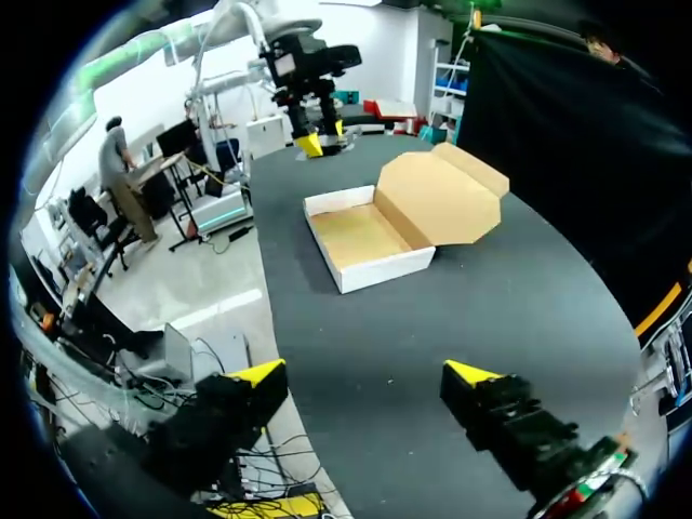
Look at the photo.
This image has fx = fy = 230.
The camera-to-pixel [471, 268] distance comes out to 33.9 cm.
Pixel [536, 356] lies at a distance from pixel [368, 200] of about 40.6 cm.
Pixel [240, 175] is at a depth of 161.2 cm.
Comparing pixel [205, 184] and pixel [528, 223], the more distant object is pixel [205, 184].
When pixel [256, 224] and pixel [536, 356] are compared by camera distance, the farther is pixel [256, 224].
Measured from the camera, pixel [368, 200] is 43.6 cm away.
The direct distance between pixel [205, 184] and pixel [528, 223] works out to 206.7 cm.
